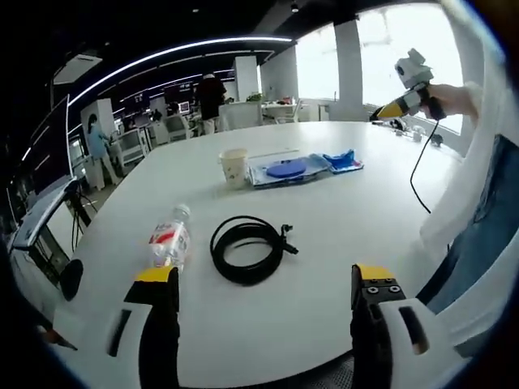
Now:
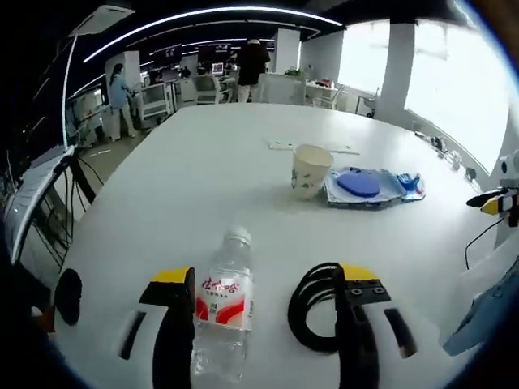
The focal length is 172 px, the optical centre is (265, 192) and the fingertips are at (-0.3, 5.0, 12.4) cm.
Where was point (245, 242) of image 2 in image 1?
[186, 212]
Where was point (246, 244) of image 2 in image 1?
[187, 214]
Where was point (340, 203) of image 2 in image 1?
[263, 185]
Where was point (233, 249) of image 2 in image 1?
[177, 214]
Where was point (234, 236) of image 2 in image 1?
[178, 207]
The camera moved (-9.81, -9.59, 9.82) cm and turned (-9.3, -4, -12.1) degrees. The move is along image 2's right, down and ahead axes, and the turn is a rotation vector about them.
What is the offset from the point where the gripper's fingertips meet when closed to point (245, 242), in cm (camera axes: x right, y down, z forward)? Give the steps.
Same point in image 1: (186, 212)
Lens distortion: small
Corrected for the turn = (186, 212) rotated by (9.3, 4, 12.1) degrees = (200, 169)
Parallax in y = 169 − 242 = -73 px
Pixels from centre = 169 − 192 = -23 px
Depth = (focal length × move down − pixels from centre × move ahead) / parallax = (172 × (-9.59) − (-23) × 9.82) / (-73) = (-1649.48 − (-225.86)) / (-73) = -1423.62 / (-73) = 19.5 cm
Right of the camera ≈ -2.3 cm
Down from the camera ≈ 5.9 cm
From the fingertips = (right, down, depth) − fingertips = (-2.3, 5.9, 19.5) − (-0.3, 5.0, 12.4) = (-2.0, 0.9, 7.1) cm
Would closing now pinch that exact spot? no
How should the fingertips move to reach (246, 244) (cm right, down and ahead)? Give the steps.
Same point in image 1: (187, 214)
Lens distortion: small
Corrected for the turn = (187, 214) rotated by (9.3, 4, 12.1) degrees = (201, 171)
Parallax in y = 171 − 244 = -73 px
Pixels from centre = 171 − 192 = -21 px
Depth = (focal length × move down − pixels from centre × move ahead) / parallax = (172 × (-9.59) − (-21) × 9.82) / (-73) = (-1649.48 − (-206.22)) / (-73) = -1443.26 / (-73) = 19.8 cm
Right of the camera = (x − centre x) × depth / focal length = (246 − 265) × 19.8 / 172 = -2.2 cm
Down from the camera = (y − centre y) × depth / focal length = (244 − 192) × 19.8 / 172 = 6.0 cm
From the fingertips = (right, down, depth) − fingertips = (-2.2, 6.0, 19.8) − (-0.3, 5.0, 12.4) = (-1.9, 1.0, 7.4) cm
Would closing now pinch that exact spot? no
